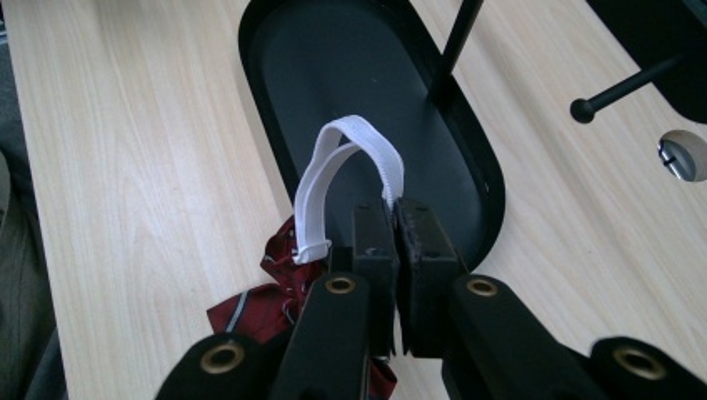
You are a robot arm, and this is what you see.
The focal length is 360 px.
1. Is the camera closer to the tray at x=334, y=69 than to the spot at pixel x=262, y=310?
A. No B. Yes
A
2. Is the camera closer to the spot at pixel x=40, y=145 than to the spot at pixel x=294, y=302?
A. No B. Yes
A
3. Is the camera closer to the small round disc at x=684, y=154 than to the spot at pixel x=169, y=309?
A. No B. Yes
A
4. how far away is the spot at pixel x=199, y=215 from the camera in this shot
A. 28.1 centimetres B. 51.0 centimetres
A
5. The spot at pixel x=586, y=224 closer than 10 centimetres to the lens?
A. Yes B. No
B
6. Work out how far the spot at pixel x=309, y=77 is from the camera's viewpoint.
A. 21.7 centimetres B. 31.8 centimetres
B
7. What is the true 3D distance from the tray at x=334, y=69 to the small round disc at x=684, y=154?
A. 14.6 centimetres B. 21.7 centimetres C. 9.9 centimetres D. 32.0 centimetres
D
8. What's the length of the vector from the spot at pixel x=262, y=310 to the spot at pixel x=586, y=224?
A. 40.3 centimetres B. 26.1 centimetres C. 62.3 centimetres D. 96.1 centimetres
B
